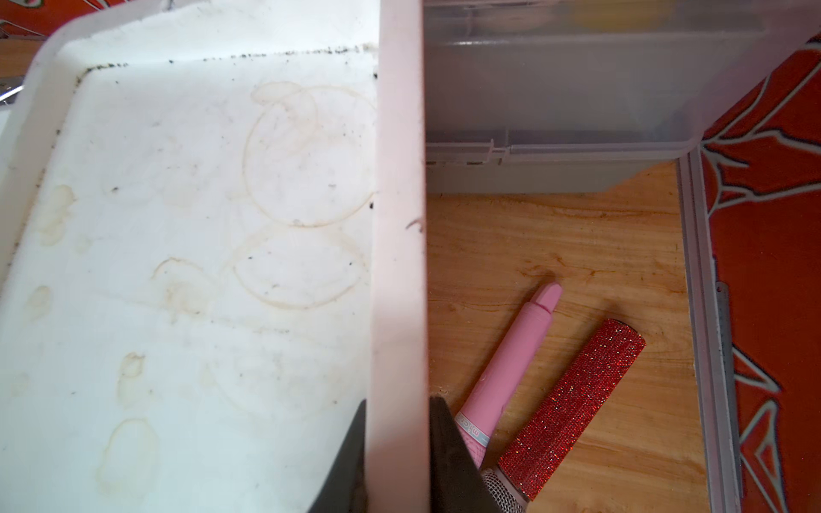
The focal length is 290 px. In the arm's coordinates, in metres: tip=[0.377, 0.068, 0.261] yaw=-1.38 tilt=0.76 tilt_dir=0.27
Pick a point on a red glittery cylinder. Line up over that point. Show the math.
Red glittery cylinder: at (531, 458)
Going straight down, the gripper lands at: (406, 414)
Offset right in the picture ≈ 0.102 m
Offset up in the picture ≈ -0.076 m
Picture right, in the arm's axes = (cos(yaw), sin(yaw)) = (cos(-1.38), sin(-1.38)) = (0.190, -0.982)
Picture up, in the arm's axes = (-sin(yaw), cos(yaw)) = (0.982, 0.190)
Move = offset right * picture right + offset up * picture up = 0.102 * (0.190, -0.982) + (-0.076) * (0.982, 0.190) = (-0.055, -0.115) m
New position = tip + move = (0.377, 0.068) + (-0.055, -0.115) = (0.322, -0.047) m
Distance to move = sqrt((-0.055)^2 + (-0.115)^2) = 0.127 m
Lined up before moving (within 0.02 m)? 0.127 >= 0.02, so no
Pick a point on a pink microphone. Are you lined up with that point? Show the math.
Pink microphone: at (480, 414)
Going straight down, the gripper lands at: (406, 414)
Offset right in the picture ≈ 0.057 m
Offset up in the picture ≈ -0.042 m
Picture right, in the arm's axes = (cos(yaw), sin(yaw)) = (cos(-1.38), sin(-1.38)) = (0.190, -0.982)
Picture up, in the arm's axes = (-sin(yaw), cos(yaw)) = (0.982, 0.190)
Move = offset right * picture right + offset up * picture up = 0.057 * (0.190, -0.982) + (-0.042) * (0.982, 0.190) = (-0.030, -0.064) m
New position = tip + move = (0.377, 0.068) + (-0.030, -0.064) = (0.347, 0.004) m
Distance to move = sqrt((-0.030)^2 + (-0.064)^2) = 0.071 m
Lined up (within 0.02 m)? 0.071 >= 0.02, so no
